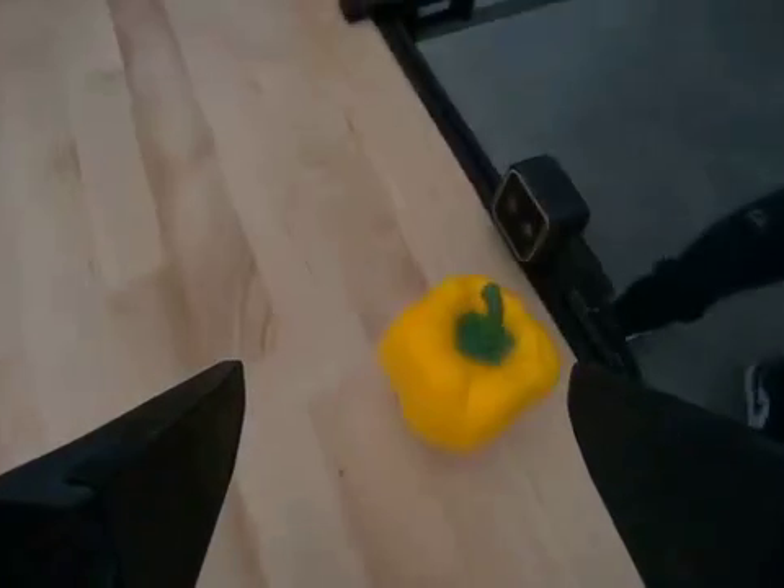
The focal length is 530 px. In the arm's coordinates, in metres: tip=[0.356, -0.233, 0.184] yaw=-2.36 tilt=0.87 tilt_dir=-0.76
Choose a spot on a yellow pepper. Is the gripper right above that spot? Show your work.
Yellow pepper: at (467, 353)
Where the gripper would land: (401, 514)
Gap right in the image ≈ 0.027 m
Gap up in the image ≈ 0.053 m
Image right, in the arm's axes = (cos(yaw), sin(yaw)) = (cos(-2.36), sin(-2.36)) = (-0.710, -0.704)
Image up, in the arm's axes = (-sin(yaw), cos(yaw)) = (0.704, -0.710)
Move = gap right · image right + gap up · image up = 0.027 · (-0.710, -0.704) + 0.053 · (0.704, -0.710) = (0.018, -0.057) m
Goal = tip + move = (0.356, -0.233) + (0.018, -0.057) = (0.374, -0.290) m
Distance to move = √(0.018² + (-0.057)²) = 0.060 m
Lined up (within 0.02 m)? 0.060 ≥ 0.02, so no
